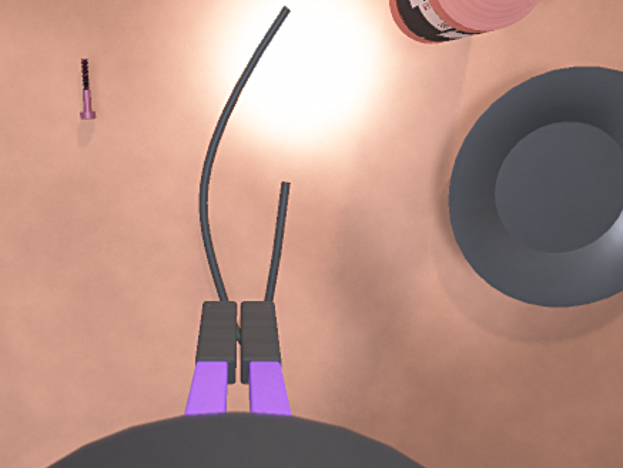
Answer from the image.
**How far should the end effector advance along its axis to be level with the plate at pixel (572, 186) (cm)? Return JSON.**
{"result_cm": 18.2}

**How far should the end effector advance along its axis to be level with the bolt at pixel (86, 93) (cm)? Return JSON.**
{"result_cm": 19.0}

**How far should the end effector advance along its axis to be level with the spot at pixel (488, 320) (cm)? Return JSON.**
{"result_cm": 17.6}

